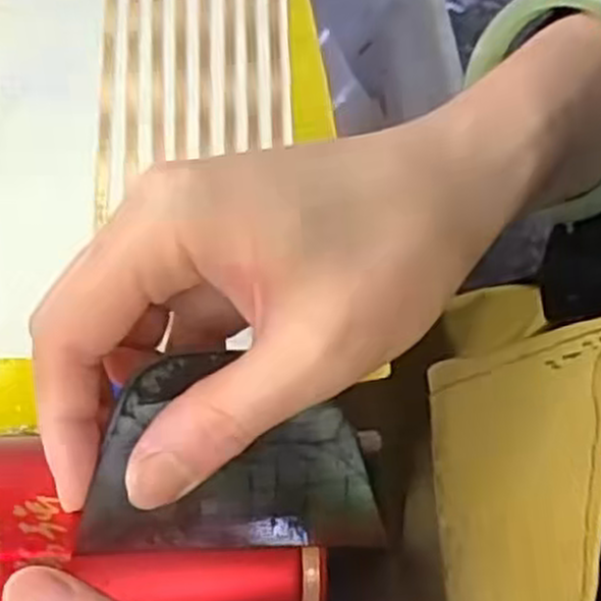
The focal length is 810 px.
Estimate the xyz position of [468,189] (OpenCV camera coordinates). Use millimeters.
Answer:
(41, -26, 222)

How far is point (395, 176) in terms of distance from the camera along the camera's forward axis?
0.22 m

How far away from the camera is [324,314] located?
0.20 meters

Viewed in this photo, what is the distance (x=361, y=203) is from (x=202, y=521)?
9.4 centimetres

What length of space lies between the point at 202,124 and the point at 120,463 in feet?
0.85

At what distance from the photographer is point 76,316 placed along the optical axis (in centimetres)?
20.4

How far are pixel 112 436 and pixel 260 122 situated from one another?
10.31 inches

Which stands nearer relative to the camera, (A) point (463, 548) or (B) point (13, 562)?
(B) point (13, 562)

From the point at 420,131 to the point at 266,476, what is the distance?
100 mm

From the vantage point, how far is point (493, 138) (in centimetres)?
23.4

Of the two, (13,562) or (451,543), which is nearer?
(13,562)

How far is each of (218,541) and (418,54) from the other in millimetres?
1116

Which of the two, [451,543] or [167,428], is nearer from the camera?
[167,428]

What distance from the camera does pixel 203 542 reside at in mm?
221

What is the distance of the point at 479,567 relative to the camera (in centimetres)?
22.6

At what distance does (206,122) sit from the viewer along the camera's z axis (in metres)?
0.44

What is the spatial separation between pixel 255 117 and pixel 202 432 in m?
0.27

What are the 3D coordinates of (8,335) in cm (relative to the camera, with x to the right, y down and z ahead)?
(-13.6, 1.6, 37.2)

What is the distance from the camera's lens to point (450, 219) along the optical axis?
21.5 centimetres

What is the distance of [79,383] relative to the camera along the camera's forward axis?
0.683ft

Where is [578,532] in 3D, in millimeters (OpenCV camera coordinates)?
(61, 52, 182)
